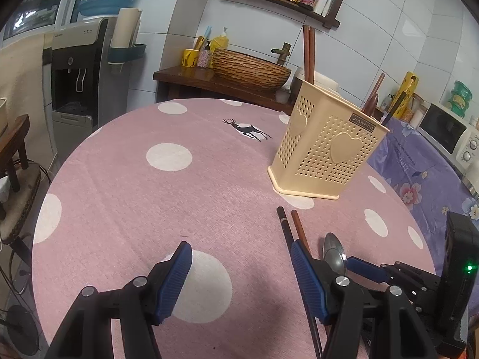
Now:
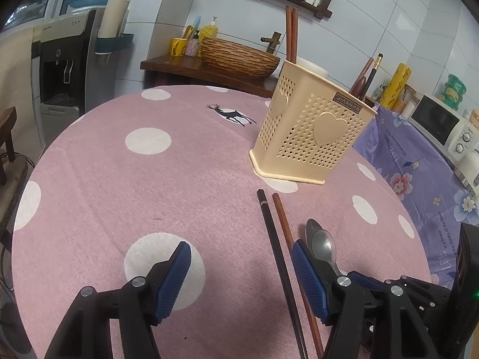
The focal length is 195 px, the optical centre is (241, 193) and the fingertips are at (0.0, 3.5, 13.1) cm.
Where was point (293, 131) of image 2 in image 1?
[311, 150]
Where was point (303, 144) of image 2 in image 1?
[320, 162]
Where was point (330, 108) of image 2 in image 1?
[346, 128]
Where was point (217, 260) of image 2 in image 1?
[243, 275]
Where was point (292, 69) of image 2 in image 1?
[311, 90]
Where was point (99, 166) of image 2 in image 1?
[121, 182]
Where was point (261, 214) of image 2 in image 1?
[281, 231]
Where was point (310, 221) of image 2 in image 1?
[328, 236]
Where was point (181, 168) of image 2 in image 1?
[204, 185]
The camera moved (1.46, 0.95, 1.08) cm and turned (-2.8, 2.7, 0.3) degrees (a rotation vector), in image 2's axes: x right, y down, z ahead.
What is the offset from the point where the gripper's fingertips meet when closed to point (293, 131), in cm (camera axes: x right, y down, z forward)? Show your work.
Match in image 1: (311, 150)
Lens distortion: small
Corrected for the turn = (311, 150) rotated by (2.8, -2.7, -0.3) degrees = (301, 140)
Disparity in y = 140 - 131 = 9 px, too small to triangulate
Depth by eye ≈ 22.2 cm
Right of the camera ≈ 6.2 cm
Down from the camera ≈ -7.5 cm
Offset = (right, down, depth) - fingertips = (6.2, -7.5, 22.2) - (0.0, 3.5, 13.1) = (6.2, -11.0, 9.1) cm
Would closing now pinch that exact spot? no
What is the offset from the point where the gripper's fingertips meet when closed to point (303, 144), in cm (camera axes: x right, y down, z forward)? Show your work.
Match in image 1: (320, 162)
Lens distortion: small
Corrected for the turn = (320, 162) rotated by (2.8, -2.7, -0.3) degrees = (310, 152)
Disparity in y = 152 - 144 = 8 px, too small to triangulate
Depth by eye ≈ 24.3 cm
Right of the camera ≈ 8.2 cm
Down from the camera ≈ -6.5 cm
Offset = (right, down, depth) - fingertips = (8.2, -6.5, 24.3) - (0.0, 3.5, 13.1) = (8.2, -10.0, 11.2) cm
Would closing now pinch that exact spot? no
